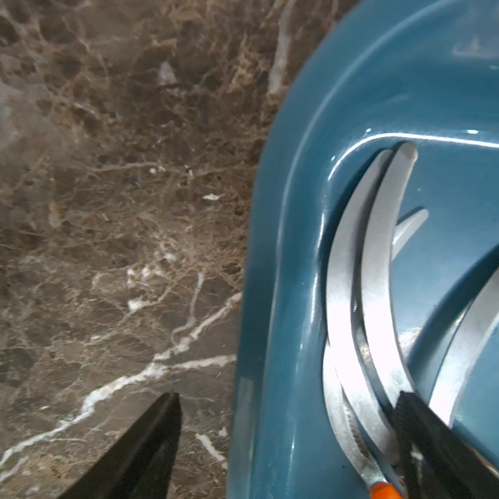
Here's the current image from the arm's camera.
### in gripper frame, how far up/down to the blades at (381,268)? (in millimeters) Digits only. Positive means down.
-24

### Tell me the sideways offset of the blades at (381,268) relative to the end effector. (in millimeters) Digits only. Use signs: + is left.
-42

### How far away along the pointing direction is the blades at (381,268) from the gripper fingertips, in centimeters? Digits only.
4.6

